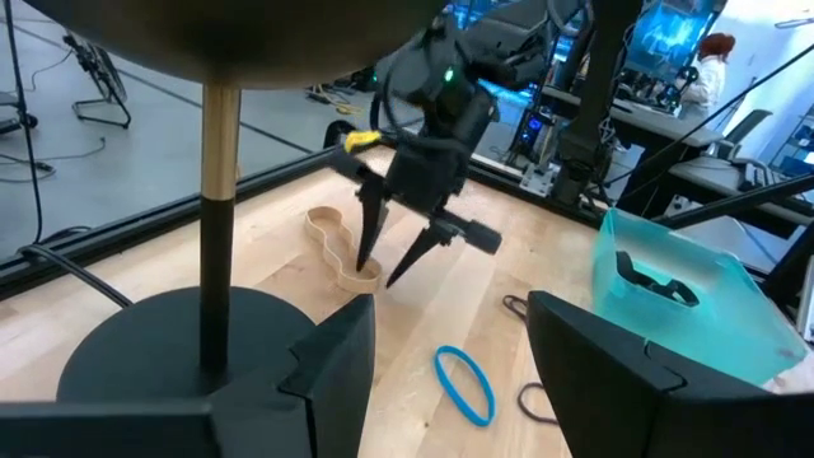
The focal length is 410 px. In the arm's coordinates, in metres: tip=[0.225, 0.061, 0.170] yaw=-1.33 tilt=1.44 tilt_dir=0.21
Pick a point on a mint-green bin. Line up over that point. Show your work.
Mint-green bin: at (730, 332)
Going straight down, the gripper lands: below the picture
Error right in the picture ≈ 0.351 m
Error up in the picture ≈ 0.229 m
Picture right, in the arm's axes = (cos(yaw), sin(yaw)) = (cos(-1.33), sin(-1.33)) = (0.238, -0.971)
Picture up, in the arm's axes = (-sin(yaw), cos(yaw)) = (0.971, 0.238)
Move = error right × picture right + error up × picture up = 0.351 × (0.238, -0.971) + 0.229 × (0.971, 0.238) = (0.306, -0.286) m
Target = tip + move = (0.225, 0.061) + (0.306, -0.286) = (0.531, -0.225) m
Length of the move = √(0.306² + (-0.286)²) = 0.419 m
Lined up already (within 0.02 m)? 0.419 ≥ 0.02, so no
